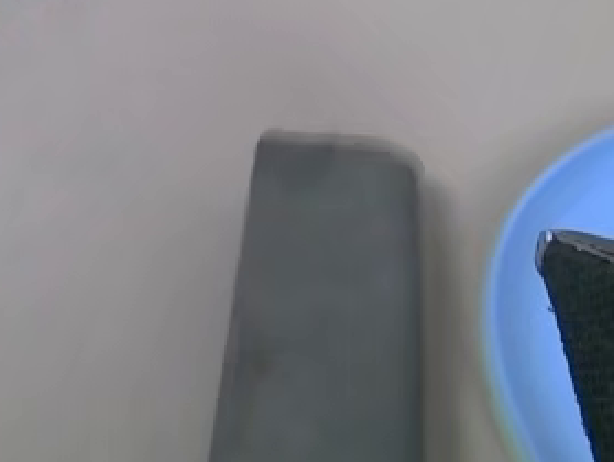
Between point (x=311, y=238) and point (x=38, y=146), the object deeper in the scene is point (x=38, y=146).
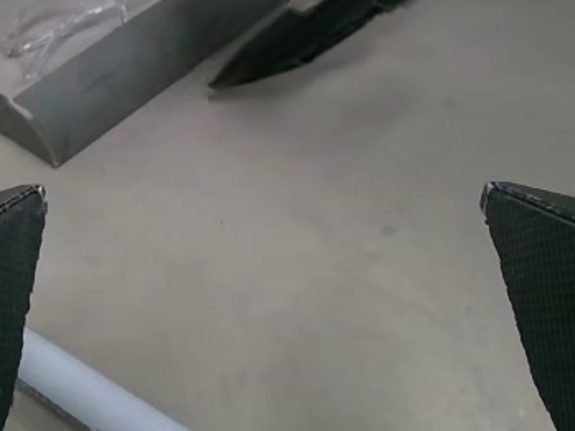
Between point (x=136, y=124) and point (x=180, y=279), the object deeper in the scene is point (x=136, y=124).
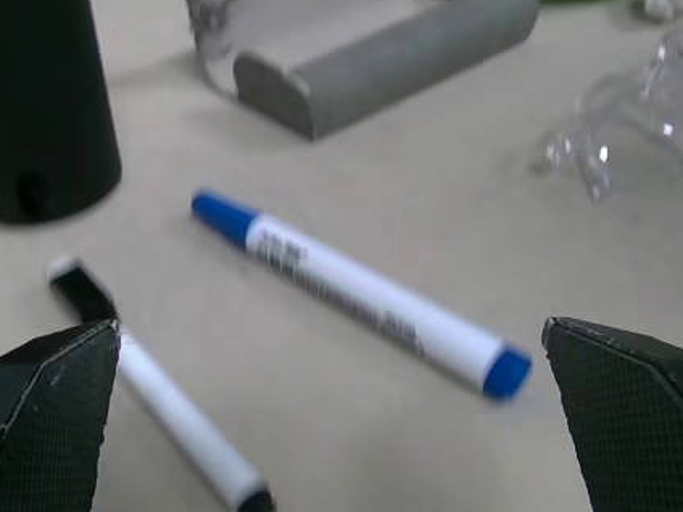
Between point (x=580, y=438) and point (x=300, y=41), the object deeper in the scene is point (x=300, y=41).
